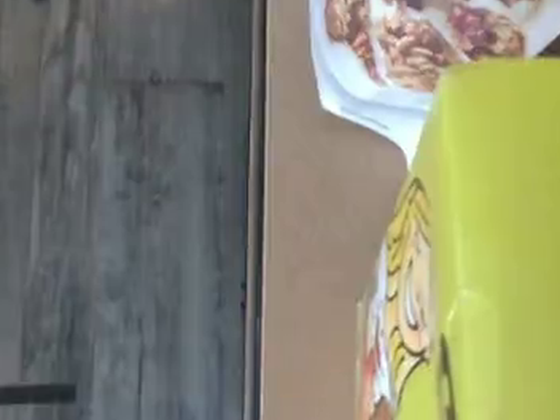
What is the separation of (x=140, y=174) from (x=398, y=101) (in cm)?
81.8

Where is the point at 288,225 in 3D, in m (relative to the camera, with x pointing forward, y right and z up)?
(0.297, 0.003, -0.005)

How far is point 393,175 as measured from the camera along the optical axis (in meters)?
0.304

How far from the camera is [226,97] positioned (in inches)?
43.65

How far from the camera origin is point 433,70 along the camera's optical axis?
0.841ft

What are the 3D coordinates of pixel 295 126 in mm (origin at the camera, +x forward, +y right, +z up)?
(308, 5, 26)

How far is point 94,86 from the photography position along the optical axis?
3.626 feet

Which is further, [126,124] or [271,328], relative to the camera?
[126,124]

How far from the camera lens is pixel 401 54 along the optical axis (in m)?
0.258

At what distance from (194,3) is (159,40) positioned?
0.203 ft

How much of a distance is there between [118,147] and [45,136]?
7.9 cm

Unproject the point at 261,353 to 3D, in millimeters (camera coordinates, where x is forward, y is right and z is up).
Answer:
(285, -6, -43)

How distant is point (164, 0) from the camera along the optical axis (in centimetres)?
114.5

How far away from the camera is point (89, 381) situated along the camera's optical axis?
3.263 ft

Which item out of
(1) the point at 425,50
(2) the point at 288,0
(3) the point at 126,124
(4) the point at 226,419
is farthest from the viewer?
(3) the point at 126,124

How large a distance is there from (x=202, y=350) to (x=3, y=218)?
255 mm

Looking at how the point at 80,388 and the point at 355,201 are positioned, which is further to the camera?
the point at 80,388

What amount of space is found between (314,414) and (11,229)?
822 millimetres

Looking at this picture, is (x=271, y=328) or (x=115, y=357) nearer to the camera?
(x=271, y=328)

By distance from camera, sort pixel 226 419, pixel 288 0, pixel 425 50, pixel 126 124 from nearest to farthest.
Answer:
pixel 425 50 < pixel 288 0 < pixel 226 419 < pixel 126 124

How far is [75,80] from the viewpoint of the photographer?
3.629 ft

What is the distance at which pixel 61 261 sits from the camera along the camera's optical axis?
3.399 ft

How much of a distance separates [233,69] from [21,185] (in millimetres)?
268
